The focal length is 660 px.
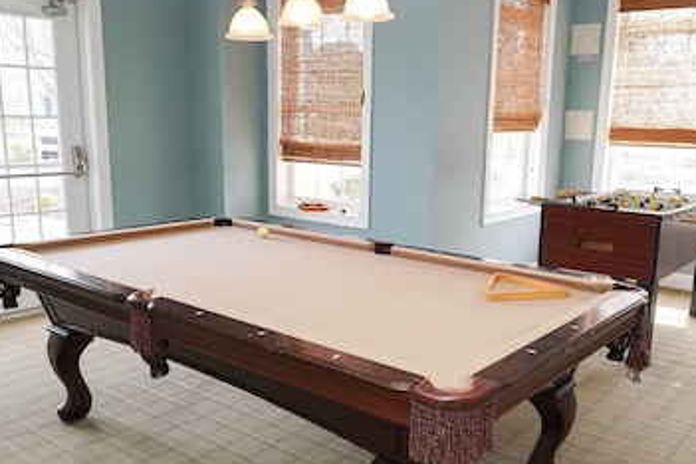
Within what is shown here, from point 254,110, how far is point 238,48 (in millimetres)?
428

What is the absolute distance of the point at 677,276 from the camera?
4.96m

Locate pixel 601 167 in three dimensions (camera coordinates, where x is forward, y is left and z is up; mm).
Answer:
(5186, -2045, 516)

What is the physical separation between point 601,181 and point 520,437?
3128mm

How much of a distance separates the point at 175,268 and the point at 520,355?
142 centimetres

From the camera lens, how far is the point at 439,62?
3.88 meters

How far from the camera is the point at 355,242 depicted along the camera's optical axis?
9.32 ft

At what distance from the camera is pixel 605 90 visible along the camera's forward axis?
5.09 metres

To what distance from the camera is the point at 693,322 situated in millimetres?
4134

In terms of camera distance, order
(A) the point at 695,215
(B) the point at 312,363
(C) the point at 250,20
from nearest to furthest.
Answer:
(B) the point at 312,363
(C) the point at 250,20
(A) the point at 695,215

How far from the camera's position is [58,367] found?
110 inches

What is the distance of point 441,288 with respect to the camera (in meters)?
2.23

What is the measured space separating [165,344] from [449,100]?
2.53 meters

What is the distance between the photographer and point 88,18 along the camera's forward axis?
4295 millimetres

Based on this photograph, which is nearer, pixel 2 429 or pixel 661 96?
pixel 2 429

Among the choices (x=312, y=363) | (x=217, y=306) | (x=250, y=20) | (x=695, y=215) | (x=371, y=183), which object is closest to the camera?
(x=312, y=363)

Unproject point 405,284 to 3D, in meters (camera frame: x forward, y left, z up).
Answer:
(2.28, -0.20, -0.18)

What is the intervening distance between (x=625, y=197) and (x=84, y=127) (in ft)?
11.3

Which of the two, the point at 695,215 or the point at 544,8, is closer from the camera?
the point at 695,215

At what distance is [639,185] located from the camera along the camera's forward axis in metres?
5.10

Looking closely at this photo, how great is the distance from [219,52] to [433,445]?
3.76 meters

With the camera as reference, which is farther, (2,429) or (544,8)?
(544,8)

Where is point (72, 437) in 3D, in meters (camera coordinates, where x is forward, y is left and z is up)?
(2.74, 1.09, -0.83)
